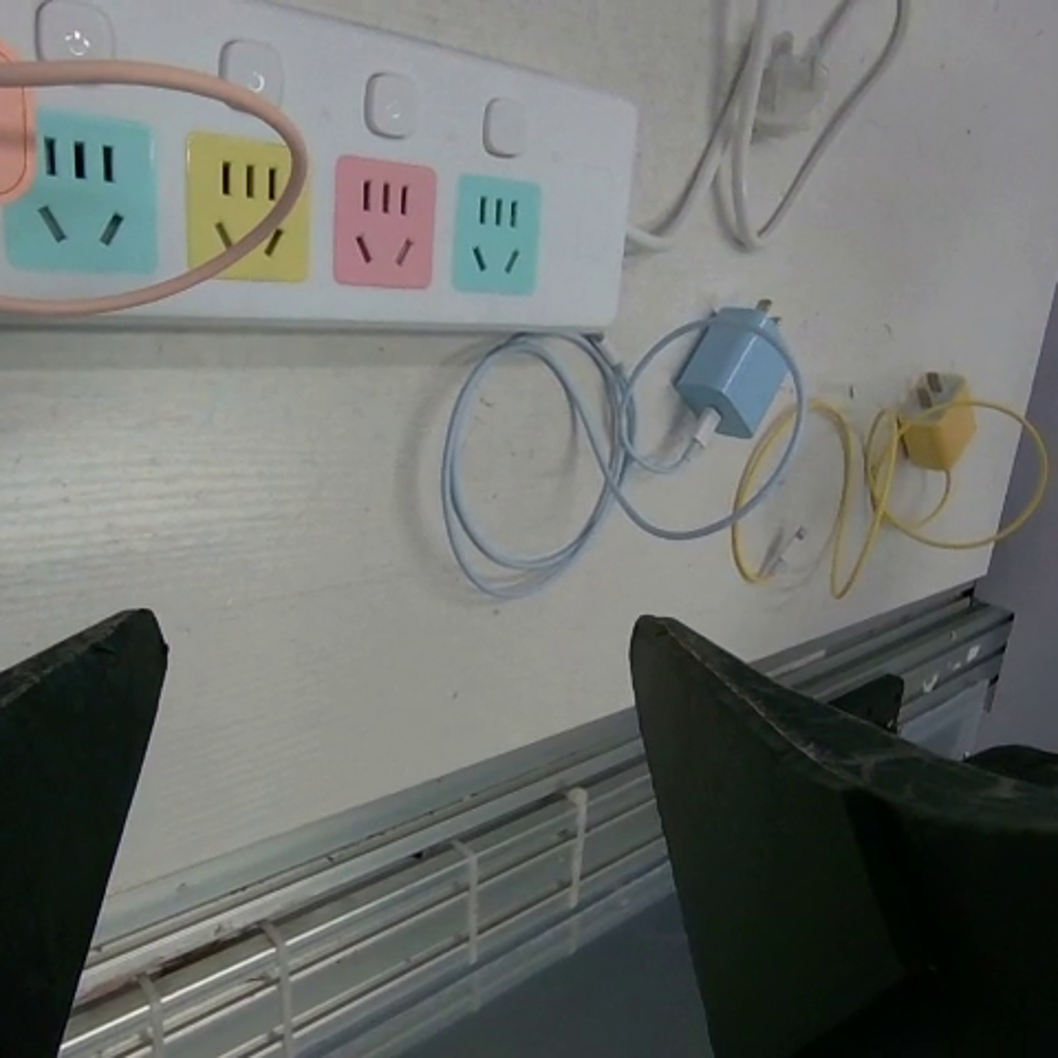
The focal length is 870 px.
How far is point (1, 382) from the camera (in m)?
0.222
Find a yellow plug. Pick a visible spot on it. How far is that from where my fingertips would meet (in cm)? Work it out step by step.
Where the fingertips would meet: at (393, 634), depth ≈ 14.9 cm
Yellow plug: at (937, 419), depth ≈ 50.6 cm
Ahead = object depth - fingertip depth = 50.6 - 14.9 = 35.7 cm
Right of the fingertips ≈ 30.8 cm
Down from the fingertips ≈ -8.6 cm
Straight-line distance = √(ahead² + right² + down²) = √(35.7² + 30.8² + (-8.6)²) = 47.9 cm
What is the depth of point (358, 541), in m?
0.304
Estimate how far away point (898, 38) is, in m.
0.422
